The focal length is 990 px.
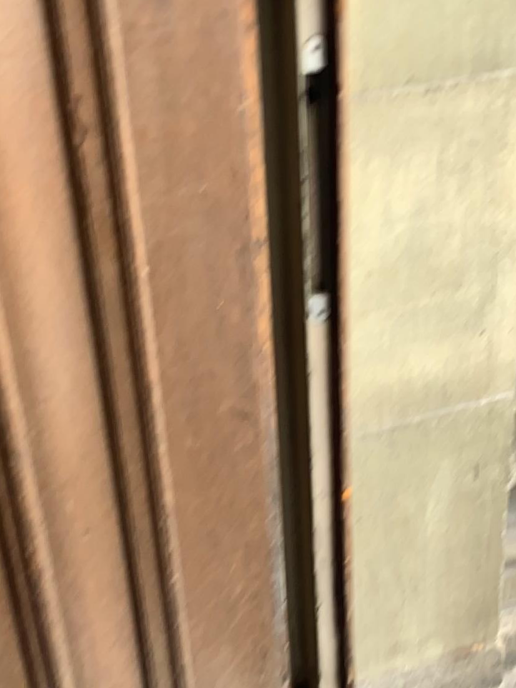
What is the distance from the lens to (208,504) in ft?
4.06

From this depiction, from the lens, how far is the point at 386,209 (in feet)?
4.72

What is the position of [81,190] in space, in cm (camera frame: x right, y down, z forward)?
(-18, -16, 103)

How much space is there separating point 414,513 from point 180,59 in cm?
92

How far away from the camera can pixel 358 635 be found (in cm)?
171

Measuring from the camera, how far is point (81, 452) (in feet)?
3.71

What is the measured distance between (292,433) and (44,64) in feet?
1.90

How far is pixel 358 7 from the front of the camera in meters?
1.29

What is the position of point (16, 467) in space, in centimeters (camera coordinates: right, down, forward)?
(-27, 14, 109)

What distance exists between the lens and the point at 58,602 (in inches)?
45.9

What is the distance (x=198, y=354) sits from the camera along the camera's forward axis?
1158 millimetres

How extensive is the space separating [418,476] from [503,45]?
663 millimetres

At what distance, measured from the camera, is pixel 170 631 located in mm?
1269

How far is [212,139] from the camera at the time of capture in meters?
1.08

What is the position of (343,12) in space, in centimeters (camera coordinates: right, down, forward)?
(9, -35, 109)

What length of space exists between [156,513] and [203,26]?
0.56 m
